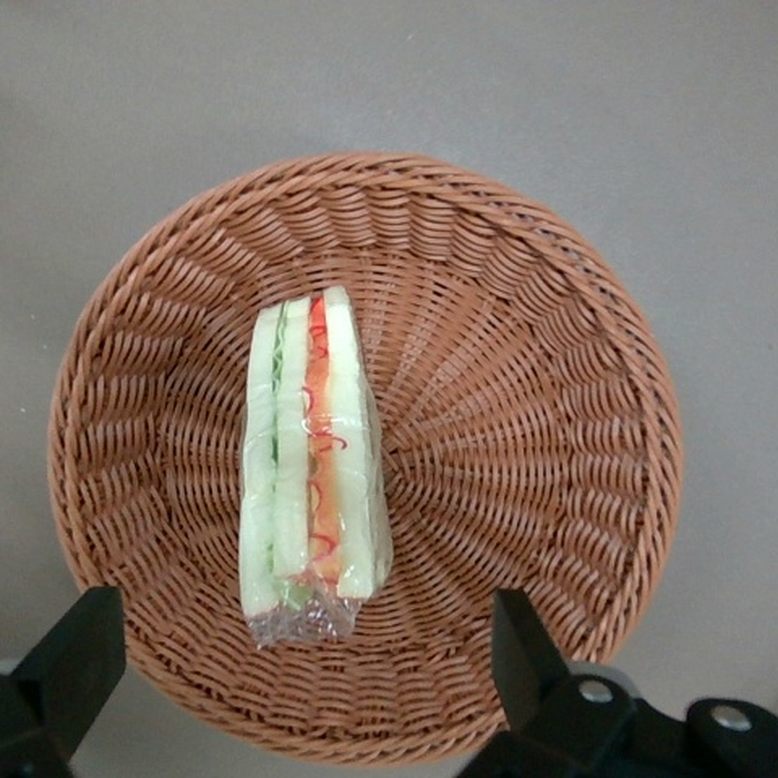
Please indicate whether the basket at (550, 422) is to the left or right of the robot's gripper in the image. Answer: right
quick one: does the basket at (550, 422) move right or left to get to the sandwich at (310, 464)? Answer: left
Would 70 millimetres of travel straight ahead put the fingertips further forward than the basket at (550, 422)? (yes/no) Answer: no
